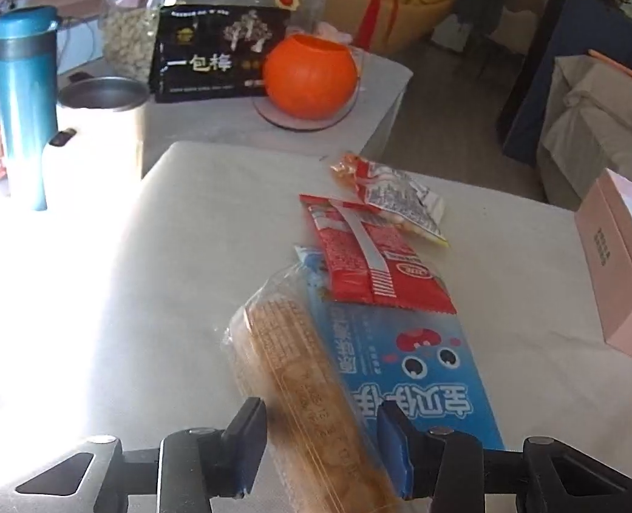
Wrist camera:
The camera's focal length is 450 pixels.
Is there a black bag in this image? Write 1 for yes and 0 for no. 1
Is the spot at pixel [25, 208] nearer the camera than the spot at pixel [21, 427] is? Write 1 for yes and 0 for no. 0
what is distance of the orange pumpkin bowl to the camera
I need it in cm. 65.9
